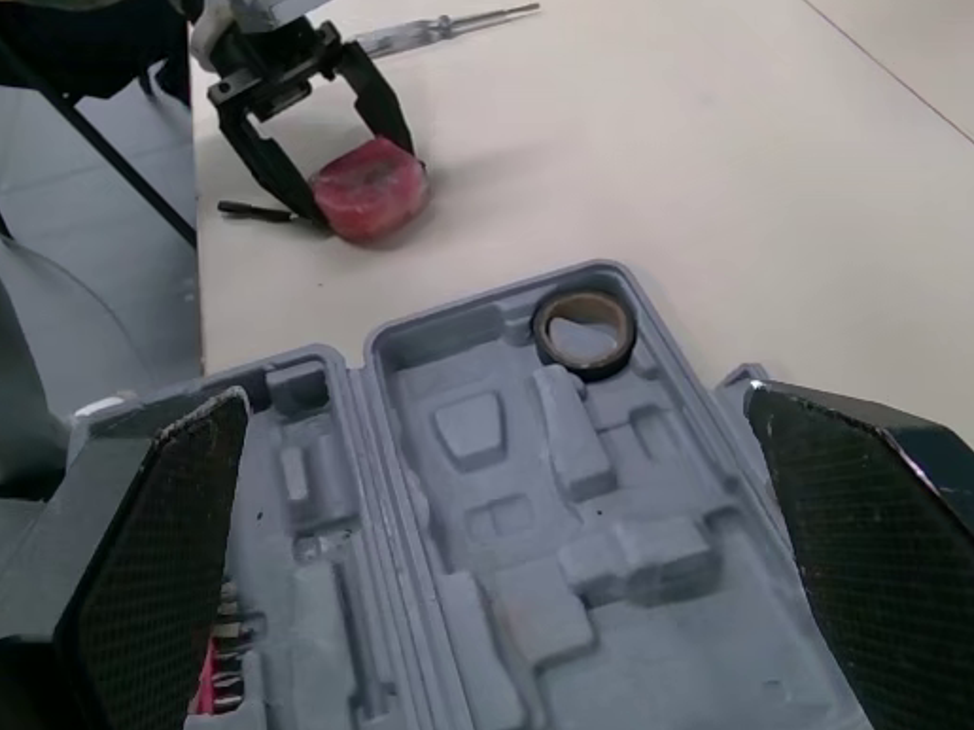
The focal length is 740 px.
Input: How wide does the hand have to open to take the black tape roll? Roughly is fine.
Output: 0.04m
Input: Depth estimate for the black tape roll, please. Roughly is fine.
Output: 0.32m
